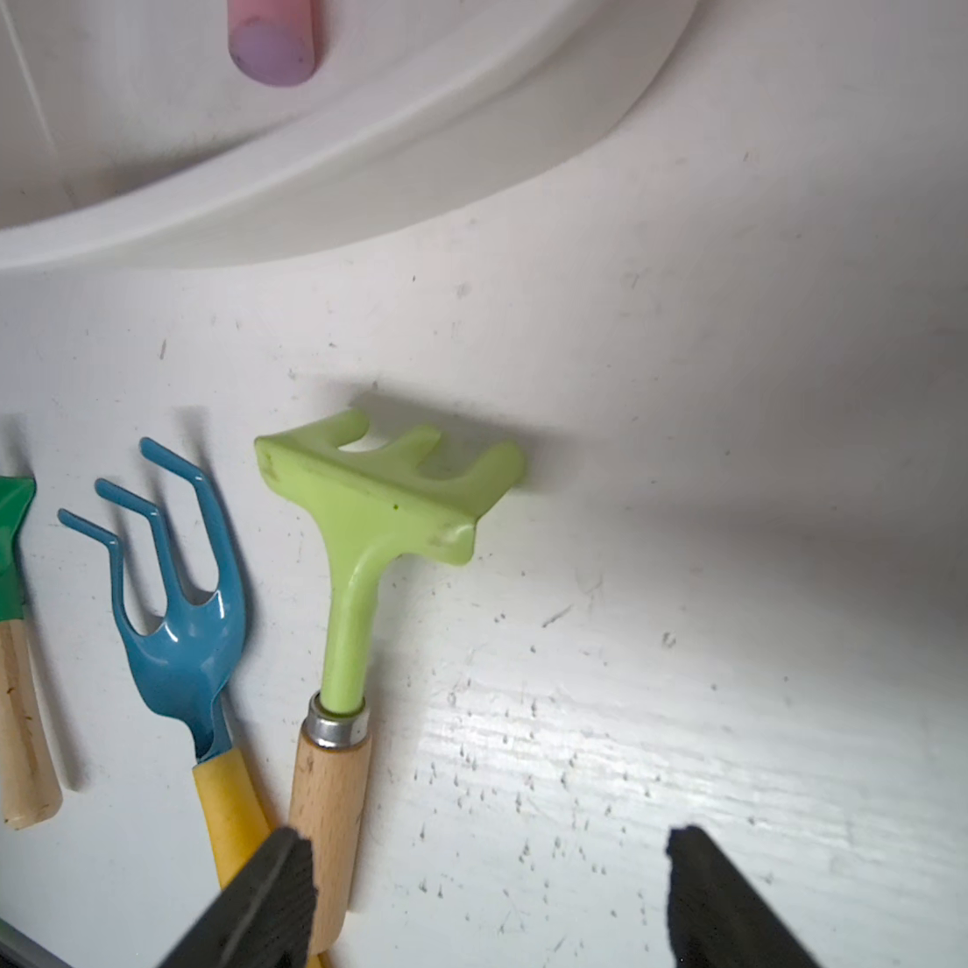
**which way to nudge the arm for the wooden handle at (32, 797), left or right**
left

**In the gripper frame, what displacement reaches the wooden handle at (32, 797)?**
20.4 centimeters left, 13.5 centimeters down, 12.2 centimeters forward

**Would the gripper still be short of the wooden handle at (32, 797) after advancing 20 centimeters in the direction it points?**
no

